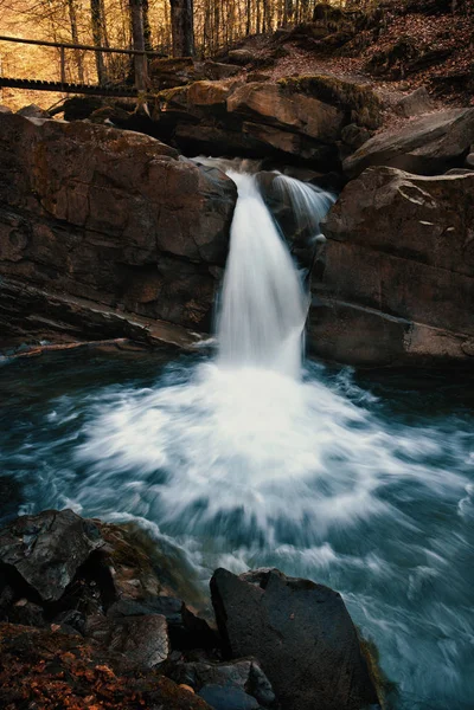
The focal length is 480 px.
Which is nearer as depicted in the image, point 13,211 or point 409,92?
point 13,211

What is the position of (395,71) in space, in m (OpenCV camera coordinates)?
(4.71, -8.45, 14.22)

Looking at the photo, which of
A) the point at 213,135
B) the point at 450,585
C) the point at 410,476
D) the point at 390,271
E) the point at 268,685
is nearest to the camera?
the point at 268,685

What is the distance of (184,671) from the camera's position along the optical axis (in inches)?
115

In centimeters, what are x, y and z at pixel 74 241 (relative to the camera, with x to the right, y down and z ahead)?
(-367, -255, 1076)

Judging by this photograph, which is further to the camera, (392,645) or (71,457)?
(71,457)

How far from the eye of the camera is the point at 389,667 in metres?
3.82

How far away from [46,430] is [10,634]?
5.43 m

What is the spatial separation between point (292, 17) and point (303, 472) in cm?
2776

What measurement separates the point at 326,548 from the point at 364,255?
18.8 feet

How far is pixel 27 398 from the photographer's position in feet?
28.9

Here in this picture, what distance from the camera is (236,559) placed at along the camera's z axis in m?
4.95

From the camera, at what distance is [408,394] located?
8789mm

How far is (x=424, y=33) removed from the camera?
48.2ft

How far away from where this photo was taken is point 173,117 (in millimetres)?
13438

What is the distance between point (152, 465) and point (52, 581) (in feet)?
10.6

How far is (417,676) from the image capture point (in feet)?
12.4

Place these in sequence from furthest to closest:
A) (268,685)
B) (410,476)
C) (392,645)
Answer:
1. (410,476)
2. (392,645)
3. (268,685)

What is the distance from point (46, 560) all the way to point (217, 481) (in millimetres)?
2942

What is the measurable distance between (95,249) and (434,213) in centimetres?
702

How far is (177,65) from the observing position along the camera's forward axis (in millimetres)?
14641

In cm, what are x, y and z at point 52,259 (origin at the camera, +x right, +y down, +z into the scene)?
(-423, -219, 1095)

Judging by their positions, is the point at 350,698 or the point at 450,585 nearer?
the point at 350,698
